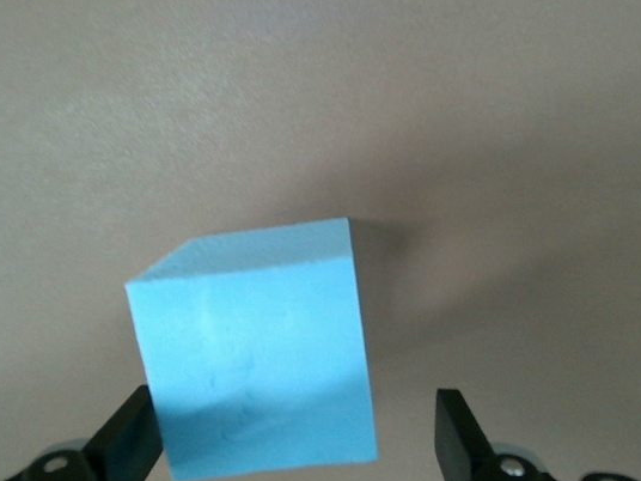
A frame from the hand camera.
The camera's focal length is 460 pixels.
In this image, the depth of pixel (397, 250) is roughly 17.8 cm.
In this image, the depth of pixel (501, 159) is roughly 17.0 cm.
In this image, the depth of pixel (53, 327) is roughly 19.1 cm.
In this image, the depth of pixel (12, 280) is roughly 18.7 cm.
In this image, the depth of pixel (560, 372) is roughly 18.5 cm.
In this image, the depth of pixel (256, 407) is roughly 11.9 cm.
